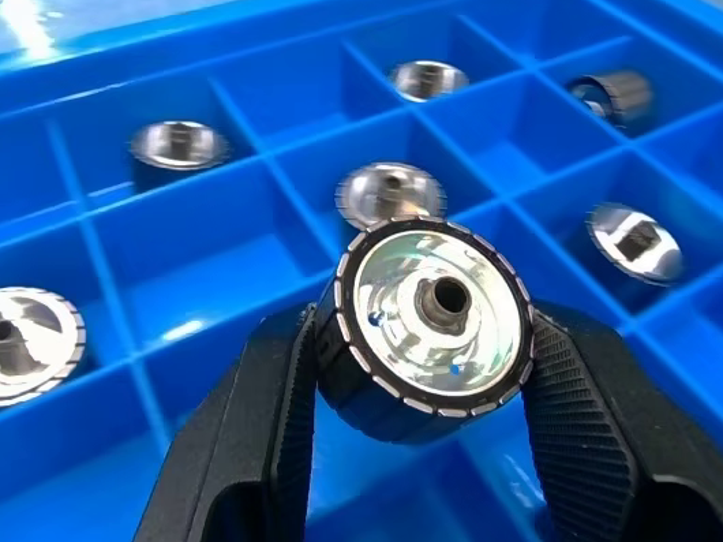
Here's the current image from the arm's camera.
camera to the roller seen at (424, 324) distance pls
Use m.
0.086 m from the camera.

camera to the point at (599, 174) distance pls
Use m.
0.172 m from the camera.

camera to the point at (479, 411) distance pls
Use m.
0.084 m from the camera.

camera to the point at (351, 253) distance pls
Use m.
0.089 m from the camera.

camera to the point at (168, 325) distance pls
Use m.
0.161 m from the camera.

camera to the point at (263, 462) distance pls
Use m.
0.062 m from the camera.

